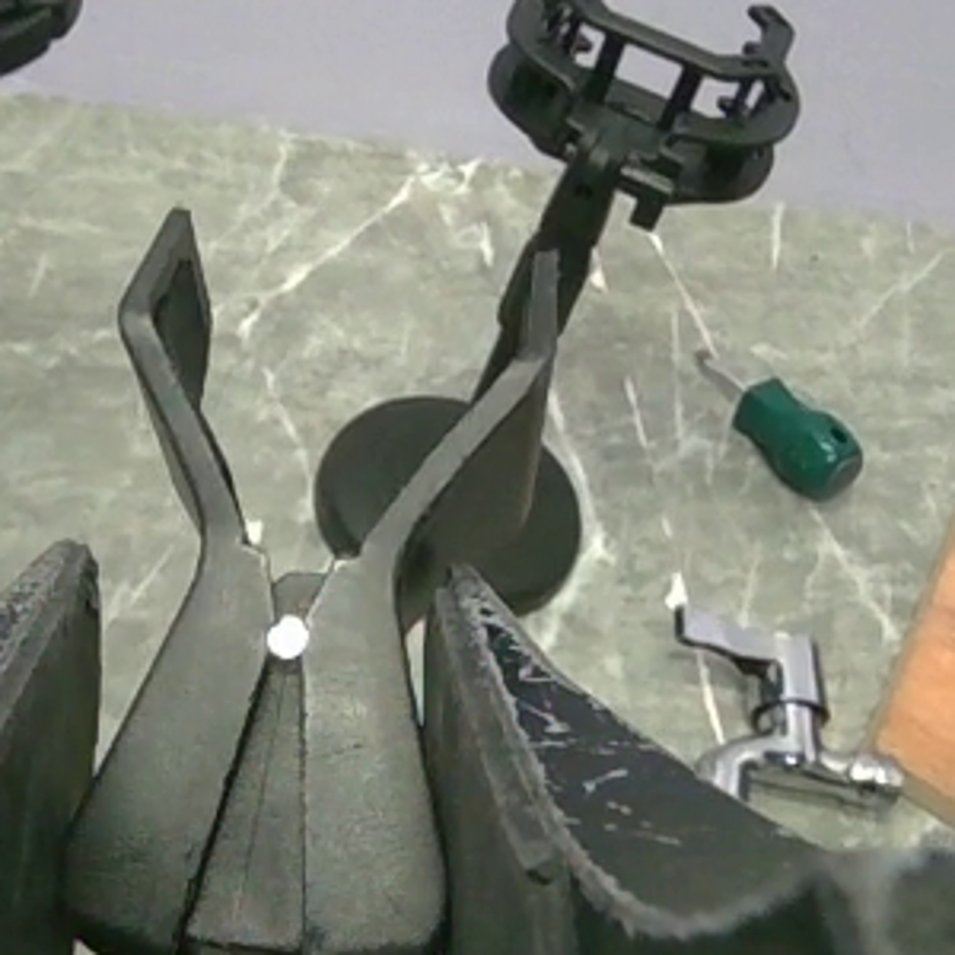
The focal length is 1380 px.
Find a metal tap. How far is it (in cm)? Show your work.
Pixel: (781, 756)
Edge pixels: (782, 788), (794, 635)
Size in the image = sqrt((794 - 782)^2 + (788 - 635)^2) = 153 px
Real size ≈ 5.8 cm
Depth = focal length * real size / size in the image = 1380 * 5.8 / 153 = 52.3 cm
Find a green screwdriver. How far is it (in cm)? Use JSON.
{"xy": [800, 437], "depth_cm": 60.7}
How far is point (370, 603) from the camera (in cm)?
12.9
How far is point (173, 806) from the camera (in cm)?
11.4
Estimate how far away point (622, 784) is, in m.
0.086
